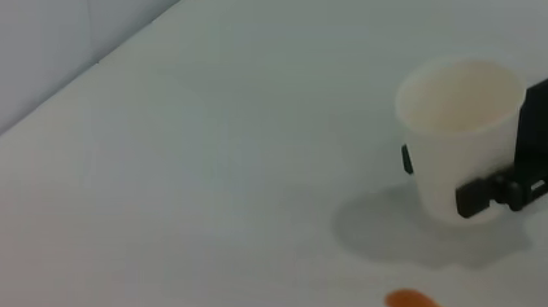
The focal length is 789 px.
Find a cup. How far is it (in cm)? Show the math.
Pixel: (450, 124)
Edge pixels: (439, 219), (466, 57)
Apparent size = sqrt((466 - 439)^2 + (219 - 57)^2) = 164 px
Real size: about 10.5 cm
Depth = focal length * real size / apparent size = 789 * 10.5 / 164 = 50.5 cm
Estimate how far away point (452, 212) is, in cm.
49.3
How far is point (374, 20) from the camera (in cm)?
81.9
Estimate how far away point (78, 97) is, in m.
0.649
